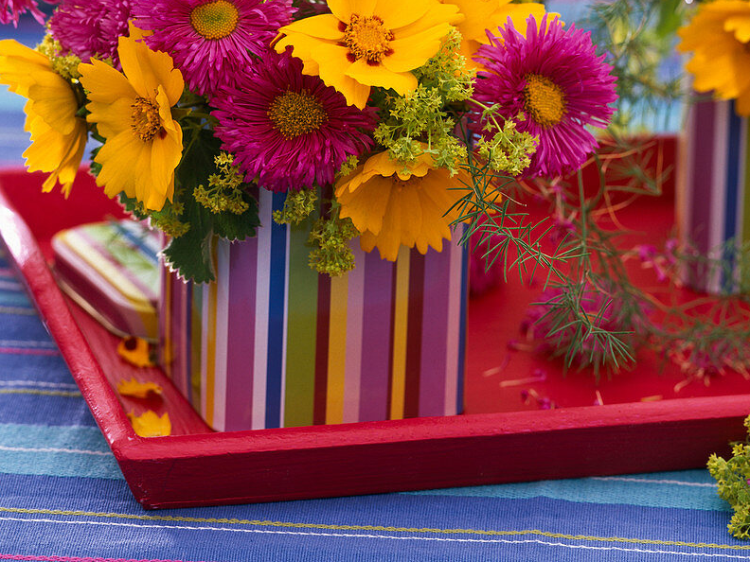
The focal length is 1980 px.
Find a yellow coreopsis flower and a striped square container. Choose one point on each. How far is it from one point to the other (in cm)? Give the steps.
Yellow coreopsis flower: at (368, 28), depth ≈ 52.9 cm
Striped square container: at (315, 333), depth ≈ 57.8 cm
Gap in the image plane ≈ 8.8 cm
Depth gap = 57.8 - 52.9 = 4.9 cm
Total distance = √(gap in the image plane² + depth gap²) = √(8.8² + 4.9²) = 10.1 cm
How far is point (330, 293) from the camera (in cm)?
57.5
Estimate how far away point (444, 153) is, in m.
0.531
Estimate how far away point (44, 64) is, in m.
0.551
